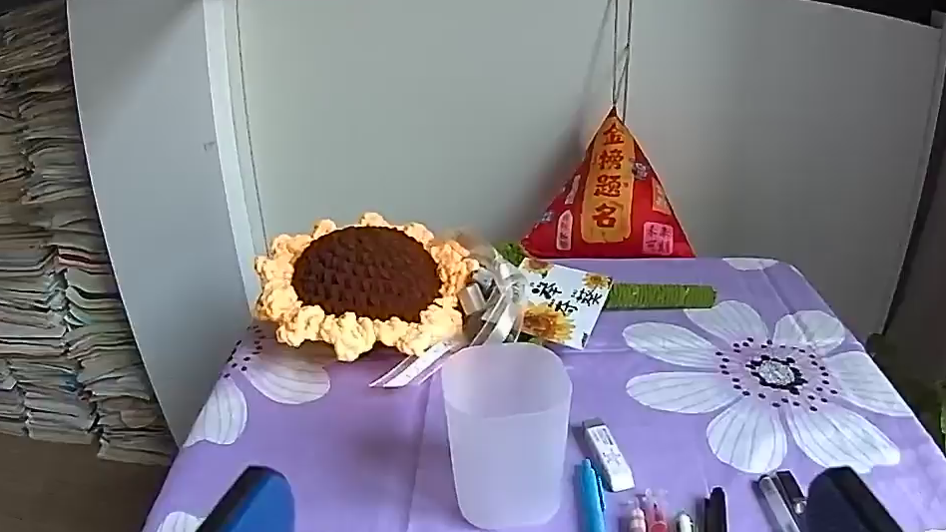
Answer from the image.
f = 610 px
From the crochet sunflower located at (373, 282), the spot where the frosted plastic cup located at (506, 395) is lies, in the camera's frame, 12.1 cm to the right, 7.1 cm down and 12.3 cm back.
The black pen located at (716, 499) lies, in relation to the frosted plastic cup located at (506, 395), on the right side of it in the image.
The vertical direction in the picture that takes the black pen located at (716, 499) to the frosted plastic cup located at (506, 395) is up.
